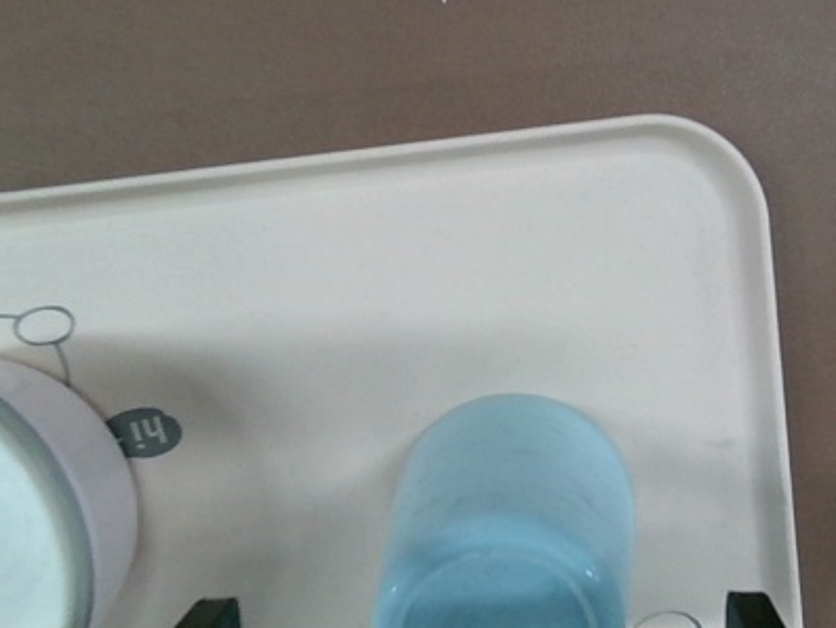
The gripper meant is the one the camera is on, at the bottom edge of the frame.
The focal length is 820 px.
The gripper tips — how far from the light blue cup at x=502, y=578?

7 mm.

